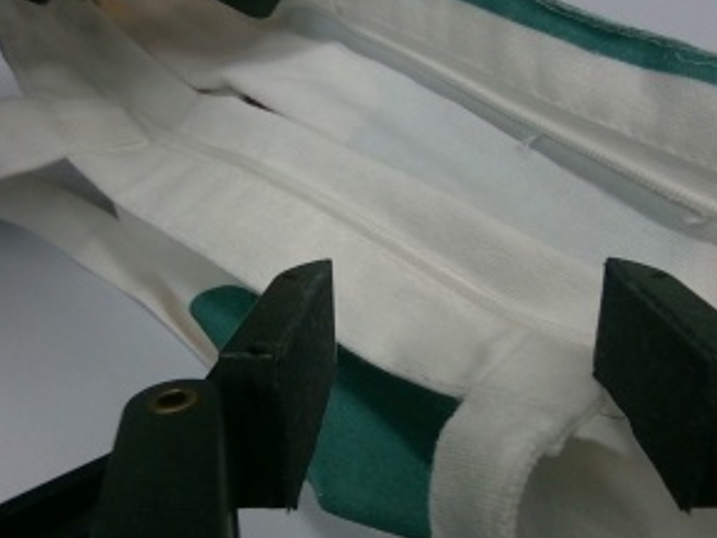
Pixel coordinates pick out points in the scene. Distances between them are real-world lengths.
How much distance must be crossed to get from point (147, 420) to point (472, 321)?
9.1cm

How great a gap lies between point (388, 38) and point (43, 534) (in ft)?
0.609

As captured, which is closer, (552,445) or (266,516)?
(552,445)

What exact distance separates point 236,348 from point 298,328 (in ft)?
0.034

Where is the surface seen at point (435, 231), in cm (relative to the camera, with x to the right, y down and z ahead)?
(2.4, -1.1, 16.1)

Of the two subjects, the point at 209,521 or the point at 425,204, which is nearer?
the point at 209,521

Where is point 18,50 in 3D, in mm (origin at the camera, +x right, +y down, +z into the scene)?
(-137, -89, 235)

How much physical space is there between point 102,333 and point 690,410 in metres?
0.202

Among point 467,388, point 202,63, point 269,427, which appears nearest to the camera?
point 269,427

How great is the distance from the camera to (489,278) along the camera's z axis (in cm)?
14.8

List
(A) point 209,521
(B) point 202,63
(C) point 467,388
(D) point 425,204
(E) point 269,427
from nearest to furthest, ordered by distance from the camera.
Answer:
(A) point 209,521 < (E) point 269,427 < (C) point 467,388 < (D) point 425,204 < (B) point 202,63

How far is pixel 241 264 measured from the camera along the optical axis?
17.3cm

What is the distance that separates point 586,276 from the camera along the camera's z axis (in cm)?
13.8

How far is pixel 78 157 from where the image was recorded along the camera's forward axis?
0.220m

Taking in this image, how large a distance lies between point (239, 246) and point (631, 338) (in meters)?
0.127

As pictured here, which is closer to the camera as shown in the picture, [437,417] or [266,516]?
[437,417]

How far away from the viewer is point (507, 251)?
0.149 m

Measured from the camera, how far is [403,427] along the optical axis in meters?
0.130

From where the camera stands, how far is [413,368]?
12.9 centimetres

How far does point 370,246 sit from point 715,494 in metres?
0.115

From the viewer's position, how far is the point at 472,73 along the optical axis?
0.597 feet

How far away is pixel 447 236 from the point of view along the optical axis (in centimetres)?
15.9

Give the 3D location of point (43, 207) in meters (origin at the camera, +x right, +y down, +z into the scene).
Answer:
(-0.133, -0.027, 0.246)
